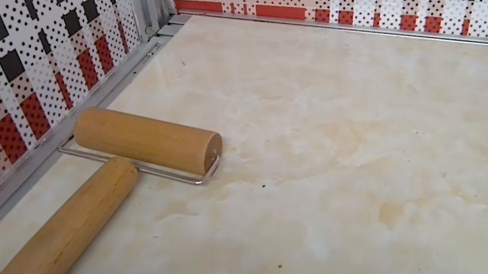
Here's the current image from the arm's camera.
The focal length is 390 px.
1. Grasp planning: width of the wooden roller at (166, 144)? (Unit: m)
approximately 0.029 metres
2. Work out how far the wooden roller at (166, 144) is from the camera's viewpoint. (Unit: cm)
approximately 27.0 centimetres
